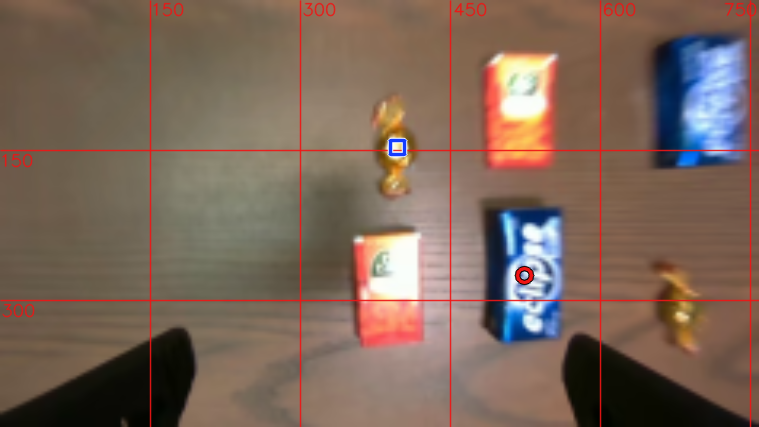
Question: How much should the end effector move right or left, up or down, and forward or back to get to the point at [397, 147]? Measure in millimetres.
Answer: Right by 6 millimeters, then up by 11 millimeters, then forward by 141 millimeters

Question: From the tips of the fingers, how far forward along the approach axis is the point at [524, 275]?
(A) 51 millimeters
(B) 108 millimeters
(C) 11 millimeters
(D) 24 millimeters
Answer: (B) 108 millimeters

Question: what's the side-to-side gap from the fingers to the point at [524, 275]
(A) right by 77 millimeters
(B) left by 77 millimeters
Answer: (A) right by 77 millimeters

